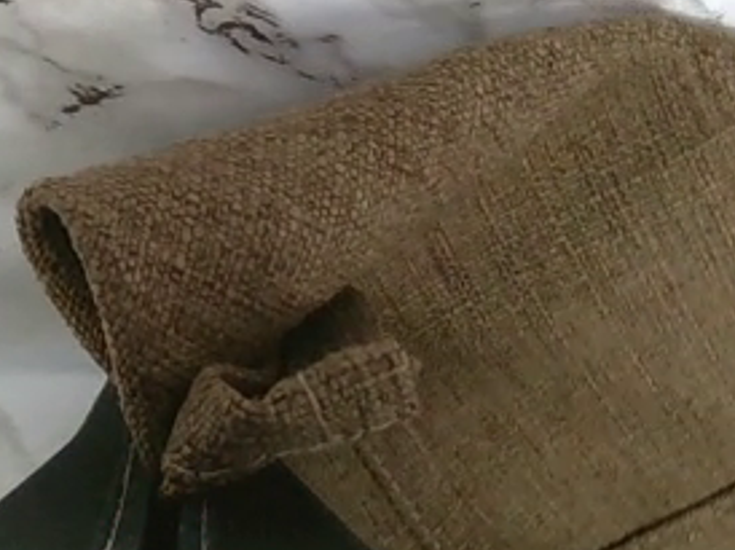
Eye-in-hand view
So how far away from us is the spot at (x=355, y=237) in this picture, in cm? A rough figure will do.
Approximately 13 cm.
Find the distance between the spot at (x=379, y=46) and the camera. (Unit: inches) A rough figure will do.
Depth: 5 in.
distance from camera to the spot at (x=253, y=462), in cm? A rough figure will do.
I'd say 10 cm.
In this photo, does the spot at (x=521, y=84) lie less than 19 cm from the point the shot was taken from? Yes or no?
Yes.
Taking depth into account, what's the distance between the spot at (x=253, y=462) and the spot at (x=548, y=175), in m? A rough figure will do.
~0.07 m
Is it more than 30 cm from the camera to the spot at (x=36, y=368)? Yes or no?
No.
